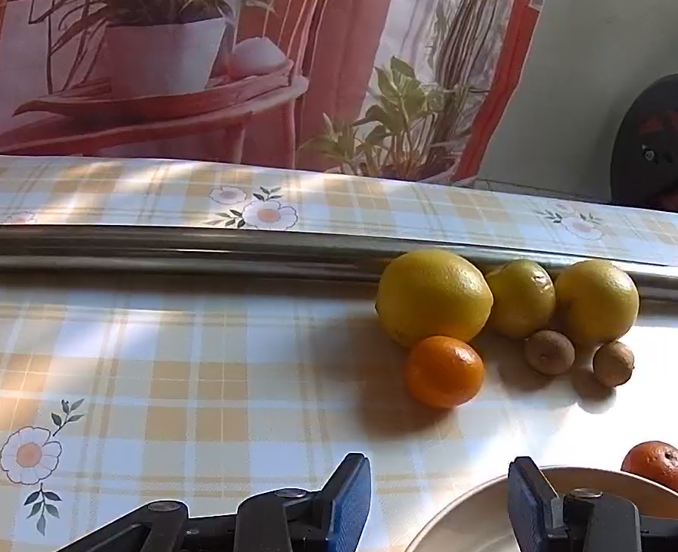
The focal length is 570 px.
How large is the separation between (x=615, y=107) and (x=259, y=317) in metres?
1.448

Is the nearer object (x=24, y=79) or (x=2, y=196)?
(x=2, y=196)

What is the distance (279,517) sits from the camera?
9.3 cm

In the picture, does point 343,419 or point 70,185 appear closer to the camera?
point 343,419

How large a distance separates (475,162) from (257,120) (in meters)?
0.570

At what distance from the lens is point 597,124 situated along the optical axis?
144.8 cm

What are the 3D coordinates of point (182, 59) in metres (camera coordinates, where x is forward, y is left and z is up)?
(0.581, 0.177, 0.235)

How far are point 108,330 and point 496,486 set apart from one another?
21.2 cm

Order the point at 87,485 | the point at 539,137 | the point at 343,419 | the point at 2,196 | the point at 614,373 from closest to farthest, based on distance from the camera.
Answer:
the point at 87,485
the point at 343,419
the point at 614,373
the point at 2,196
the point at 539,137

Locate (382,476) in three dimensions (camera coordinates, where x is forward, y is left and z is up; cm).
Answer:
(24.9, -1.8, -9.0)

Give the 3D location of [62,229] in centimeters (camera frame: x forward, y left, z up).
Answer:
(31.1, 16.4, 3.0)

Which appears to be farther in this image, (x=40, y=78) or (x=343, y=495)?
(x=40, y=78)

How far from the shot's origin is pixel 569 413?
29.5 centimetres

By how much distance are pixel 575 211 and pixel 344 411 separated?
0.339 m

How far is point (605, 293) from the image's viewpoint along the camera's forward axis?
31.4 centimetres

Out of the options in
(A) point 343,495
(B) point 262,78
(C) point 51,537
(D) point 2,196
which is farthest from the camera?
(B) point 262,78

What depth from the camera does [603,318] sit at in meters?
0.314

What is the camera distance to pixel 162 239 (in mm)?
321

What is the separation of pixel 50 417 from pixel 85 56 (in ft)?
1.338

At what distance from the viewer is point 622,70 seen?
1.358 meters

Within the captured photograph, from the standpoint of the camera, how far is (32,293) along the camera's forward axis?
0.304m

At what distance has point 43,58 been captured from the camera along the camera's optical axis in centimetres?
48.1

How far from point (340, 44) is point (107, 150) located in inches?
13.18
